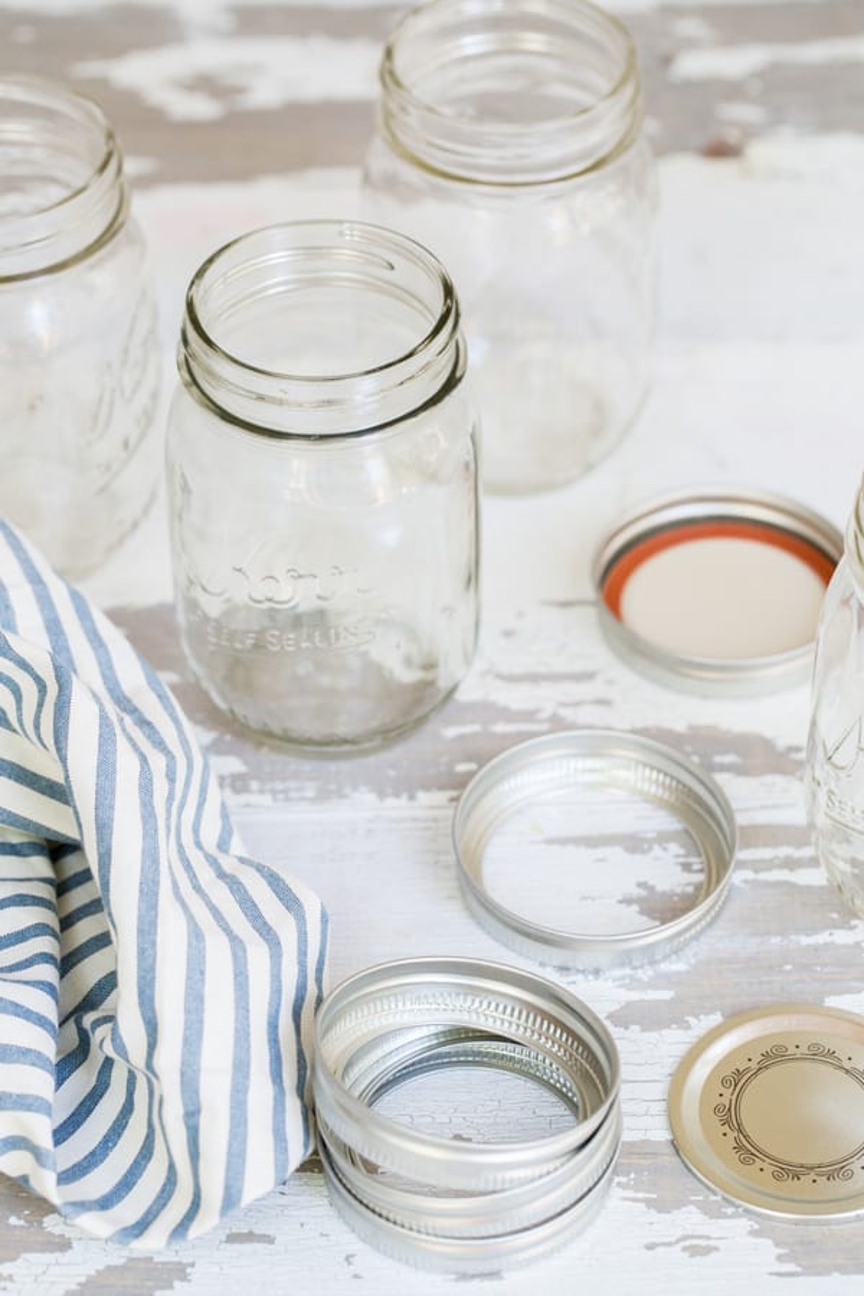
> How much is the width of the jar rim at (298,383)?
3 inches
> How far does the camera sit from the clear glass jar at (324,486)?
27 inches
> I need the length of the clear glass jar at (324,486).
5 inches
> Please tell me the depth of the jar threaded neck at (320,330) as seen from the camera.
30 inches
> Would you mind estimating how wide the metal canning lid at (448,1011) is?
3 inches
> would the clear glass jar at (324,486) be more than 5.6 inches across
No
